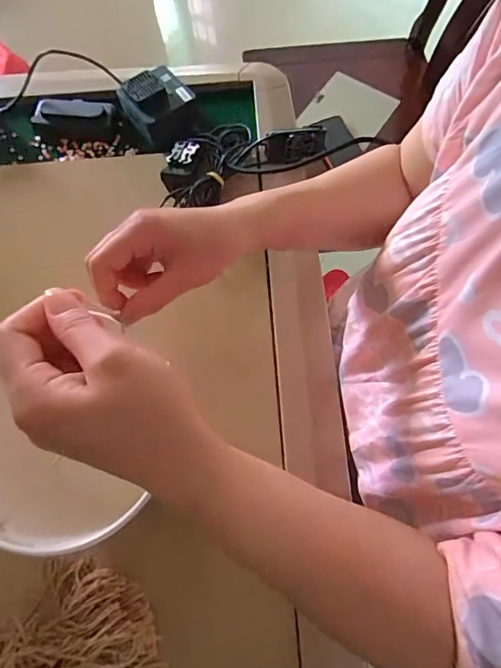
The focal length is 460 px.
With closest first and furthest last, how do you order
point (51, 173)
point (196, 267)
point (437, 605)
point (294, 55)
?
point (437, 605), point (196, 267), point (51, 173), point (294, 55)

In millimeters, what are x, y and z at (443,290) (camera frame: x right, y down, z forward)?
(131, -30, 307)

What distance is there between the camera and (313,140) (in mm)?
550

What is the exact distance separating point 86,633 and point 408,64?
4.253ft

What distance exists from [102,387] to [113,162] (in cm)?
47.1

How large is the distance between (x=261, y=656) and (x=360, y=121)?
1043 millimetres

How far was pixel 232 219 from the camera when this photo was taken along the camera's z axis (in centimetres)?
34.5

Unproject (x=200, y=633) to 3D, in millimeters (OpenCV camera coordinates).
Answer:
(-41, 253, 393)

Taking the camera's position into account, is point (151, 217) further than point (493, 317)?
Yes

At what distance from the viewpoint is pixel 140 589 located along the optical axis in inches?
15.74

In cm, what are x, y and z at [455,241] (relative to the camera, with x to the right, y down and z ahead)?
(13.3, -6.1, 29.5)

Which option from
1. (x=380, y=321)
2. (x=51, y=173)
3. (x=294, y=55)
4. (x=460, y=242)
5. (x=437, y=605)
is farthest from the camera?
(x=294, y=55)

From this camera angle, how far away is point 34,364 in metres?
0.209

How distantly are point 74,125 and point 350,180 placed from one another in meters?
0.385

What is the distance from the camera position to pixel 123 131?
597mm

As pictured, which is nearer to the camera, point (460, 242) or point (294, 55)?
point (460, 242)

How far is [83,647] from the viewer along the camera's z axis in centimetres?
36.1

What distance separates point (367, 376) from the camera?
42.8cm

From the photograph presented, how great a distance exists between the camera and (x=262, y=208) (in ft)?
1.165

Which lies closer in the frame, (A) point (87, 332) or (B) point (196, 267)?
(A) point (87, 332)

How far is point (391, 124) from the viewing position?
1.011 m

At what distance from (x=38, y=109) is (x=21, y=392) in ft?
1.722

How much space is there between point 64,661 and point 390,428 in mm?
304
